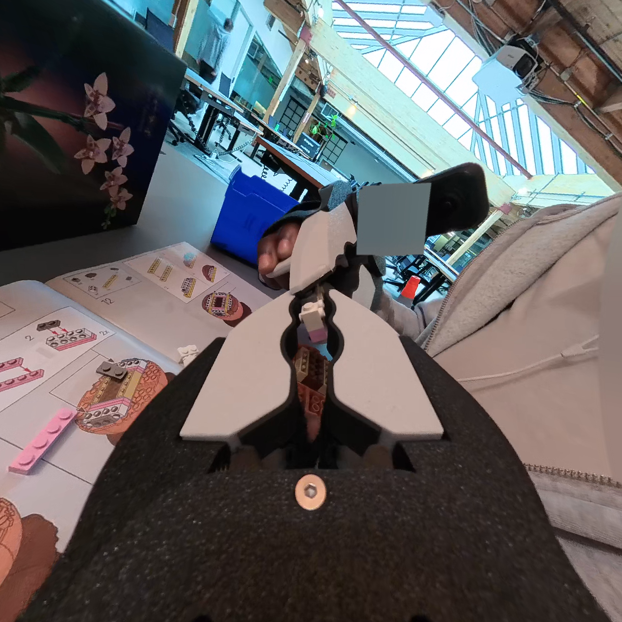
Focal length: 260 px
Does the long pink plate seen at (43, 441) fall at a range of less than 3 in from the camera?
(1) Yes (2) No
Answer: 2
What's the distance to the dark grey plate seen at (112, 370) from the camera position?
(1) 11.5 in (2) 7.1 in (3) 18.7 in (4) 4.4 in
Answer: 2
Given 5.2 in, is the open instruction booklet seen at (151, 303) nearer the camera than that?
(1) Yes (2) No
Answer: 2
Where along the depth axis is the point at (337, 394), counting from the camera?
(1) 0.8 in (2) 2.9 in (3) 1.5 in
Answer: 2
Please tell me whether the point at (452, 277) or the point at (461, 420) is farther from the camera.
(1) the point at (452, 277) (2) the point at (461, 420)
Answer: 1
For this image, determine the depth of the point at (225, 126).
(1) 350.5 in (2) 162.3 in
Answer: 2
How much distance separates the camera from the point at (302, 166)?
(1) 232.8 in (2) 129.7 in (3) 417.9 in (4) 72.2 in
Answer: 4
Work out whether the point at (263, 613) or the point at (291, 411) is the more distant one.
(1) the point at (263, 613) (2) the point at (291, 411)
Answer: 2
